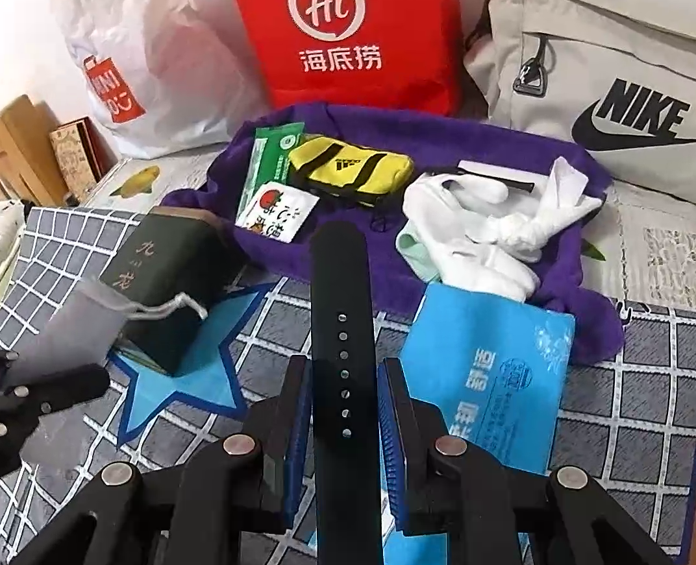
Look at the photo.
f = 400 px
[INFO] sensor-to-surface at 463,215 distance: 27.8 cm.
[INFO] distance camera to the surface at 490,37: 35.1 cm.
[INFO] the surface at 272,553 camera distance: 18.8 cm.
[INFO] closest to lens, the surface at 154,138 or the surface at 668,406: The surface at 668,406.
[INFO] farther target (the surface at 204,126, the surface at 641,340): The surface at 204,126.
